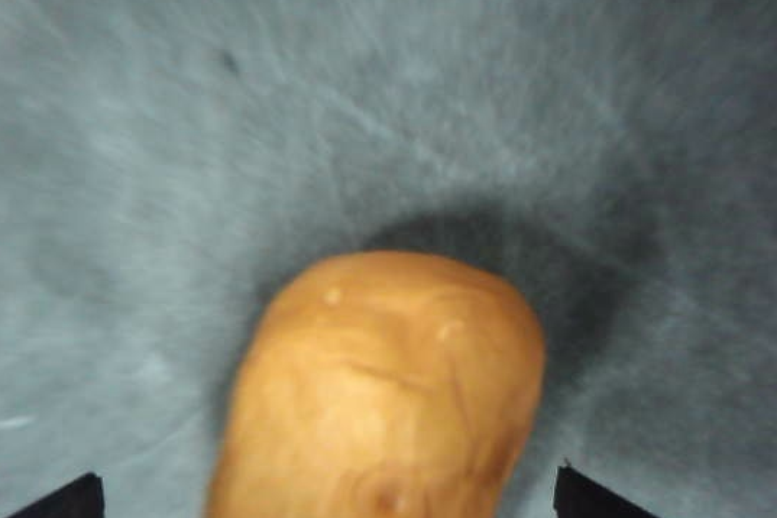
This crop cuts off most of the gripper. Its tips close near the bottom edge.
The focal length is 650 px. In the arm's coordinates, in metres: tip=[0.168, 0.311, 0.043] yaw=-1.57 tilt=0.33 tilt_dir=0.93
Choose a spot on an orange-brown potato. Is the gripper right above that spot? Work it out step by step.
Orange-brown potato: pixel (389, 385)
Where the gripper would land: (333, 493)
Offset right in the picture ≈ 0.015 m
Offset up in the picture ≈ 0.028 m
Picture right, in the arm's axes = (cos(yaw), sin(yaw)) = (cos(-1.57), sin(-1.57)) = (0.001, -1.000)
Picture up, in the arm's axes = (-sin(yaw), cos(yaw)) = (1.000, 0.001)
Move = offset right × picture right + offset up × picture up = 0.015 × (0.001, -1.000) + 0.028 × (1.000, 0.001) = (0.028, -0.015) m
New position = tip + move = (0.168, 0.311) + (0.028, -0.015) = (0.196, 0.296) m
Distance to move = √(0.028² + (-0.015)²) = 0.032 m
Lined up (within 0.02 m)? 0.032 ≥ 0.02, so no
